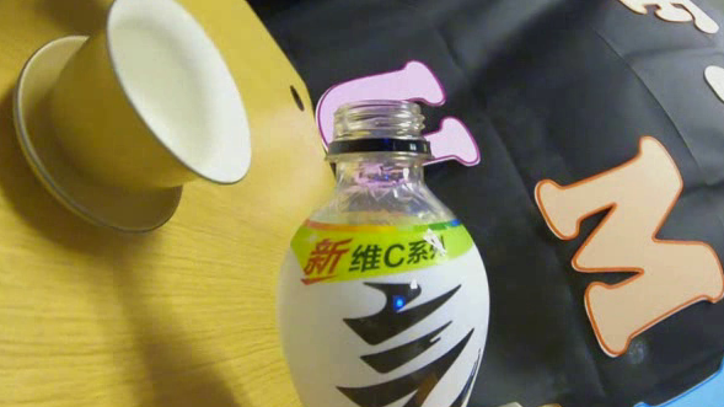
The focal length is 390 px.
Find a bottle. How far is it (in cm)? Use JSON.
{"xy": [380, 271], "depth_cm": 8.6}
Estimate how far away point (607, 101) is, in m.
0.698
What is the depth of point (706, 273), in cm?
58.1
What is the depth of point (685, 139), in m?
0.652
